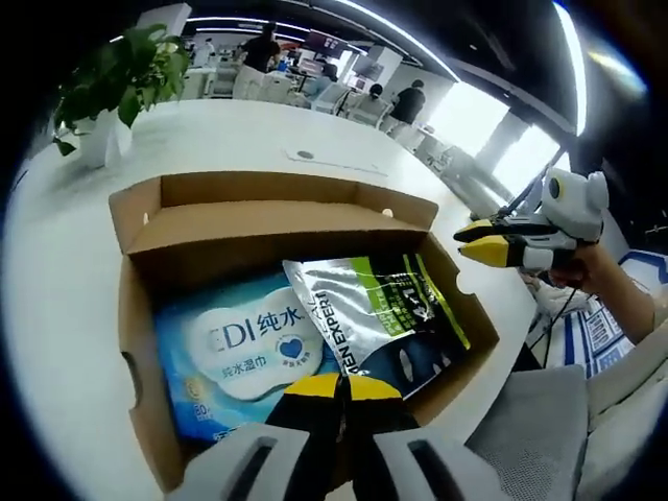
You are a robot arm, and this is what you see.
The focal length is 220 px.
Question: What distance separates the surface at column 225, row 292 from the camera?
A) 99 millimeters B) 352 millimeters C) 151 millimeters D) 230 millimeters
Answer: C) 151 millimeters

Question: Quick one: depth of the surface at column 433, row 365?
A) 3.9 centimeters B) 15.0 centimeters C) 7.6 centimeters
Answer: B) 15.0 centimeters

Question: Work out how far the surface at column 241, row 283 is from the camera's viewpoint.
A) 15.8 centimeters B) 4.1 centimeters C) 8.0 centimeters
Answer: A) 15.8 centimeters

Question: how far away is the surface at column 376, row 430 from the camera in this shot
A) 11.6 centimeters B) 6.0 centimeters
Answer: B) 6.0 centimeters

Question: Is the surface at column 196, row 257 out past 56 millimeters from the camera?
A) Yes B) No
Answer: A) Yes

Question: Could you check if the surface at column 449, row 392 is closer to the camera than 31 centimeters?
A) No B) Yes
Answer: B) Yes

